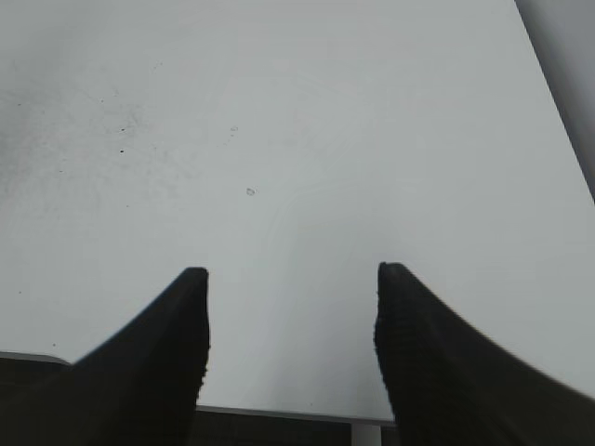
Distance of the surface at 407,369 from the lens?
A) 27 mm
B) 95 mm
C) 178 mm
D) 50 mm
B

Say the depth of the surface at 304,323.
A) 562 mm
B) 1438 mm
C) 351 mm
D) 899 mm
C

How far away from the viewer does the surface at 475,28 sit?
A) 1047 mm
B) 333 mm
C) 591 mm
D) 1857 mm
C

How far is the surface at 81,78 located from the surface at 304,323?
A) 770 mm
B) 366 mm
B

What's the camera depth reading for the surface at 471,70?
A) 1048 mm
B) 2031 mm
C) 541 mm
C

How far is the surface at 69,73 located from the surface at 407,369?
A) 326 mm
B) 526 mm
B

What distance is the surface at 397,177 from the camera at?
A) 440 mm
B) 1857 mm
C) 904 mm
A

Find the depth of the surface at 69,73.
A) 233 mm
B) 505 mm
B

